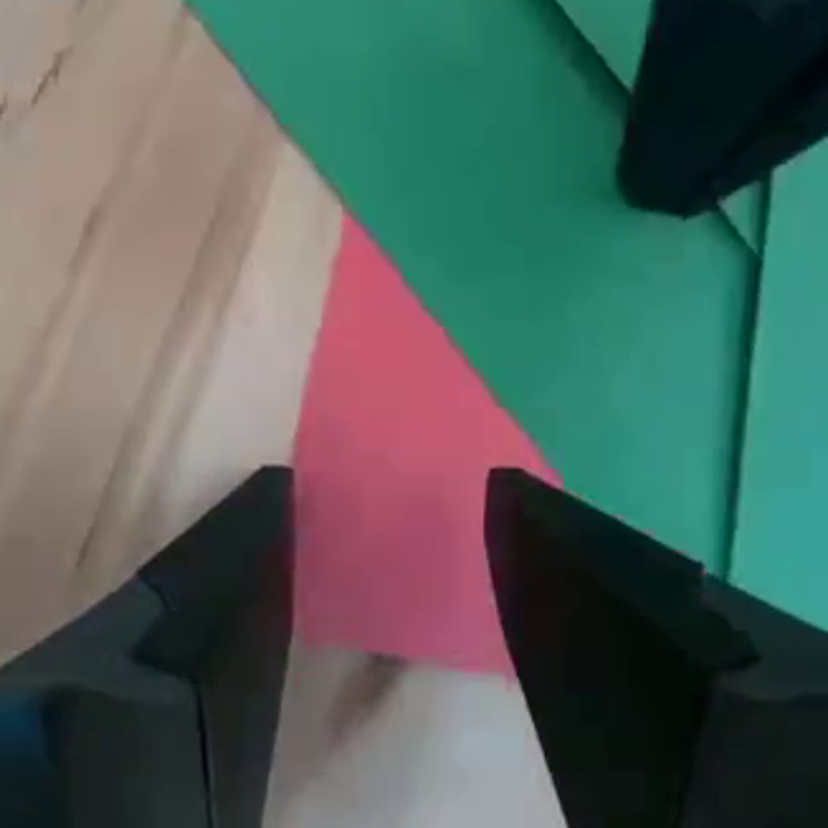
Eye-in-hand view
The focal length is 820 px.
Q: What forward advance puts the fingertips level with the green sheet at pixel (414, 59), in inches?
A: 1.8 inches
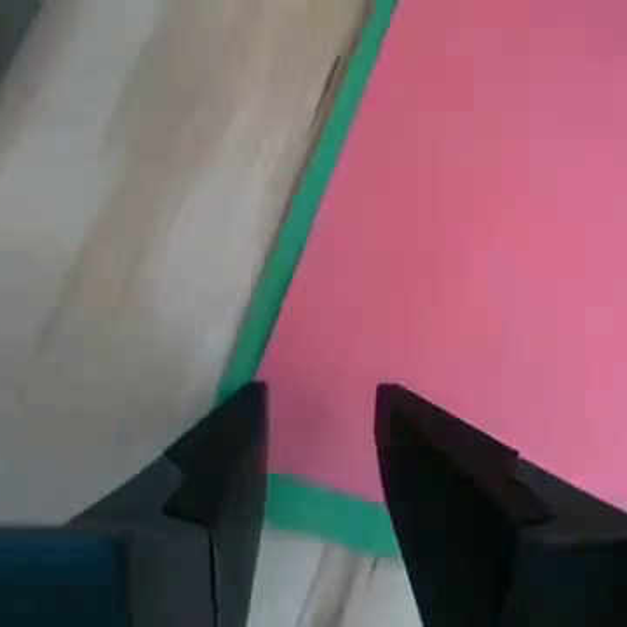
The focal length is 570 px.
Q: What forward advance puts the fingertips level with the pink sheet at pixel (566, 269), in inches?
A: 1.6 inches
